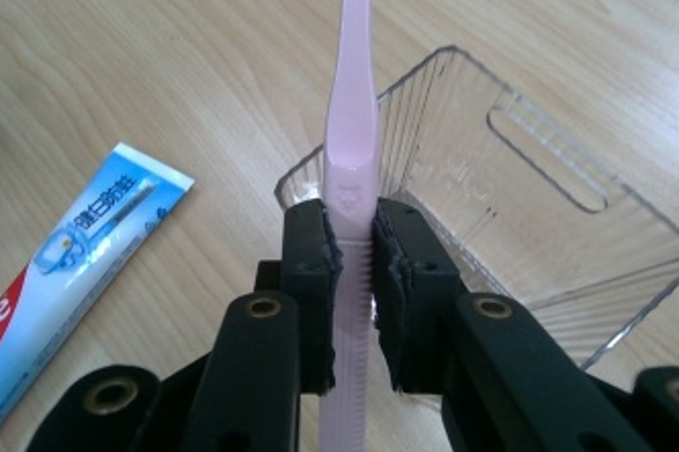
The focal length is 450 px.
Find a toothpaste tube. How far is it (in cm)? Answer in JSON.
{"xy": [138, 187], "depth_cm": 26.9}
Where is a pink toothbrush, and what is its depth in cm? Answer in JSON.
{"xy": [350, 150], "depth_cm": 8.7}
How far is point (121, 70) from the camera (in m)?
0.318
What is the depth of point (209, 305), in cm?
25.3
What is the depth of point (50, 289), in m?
0.231
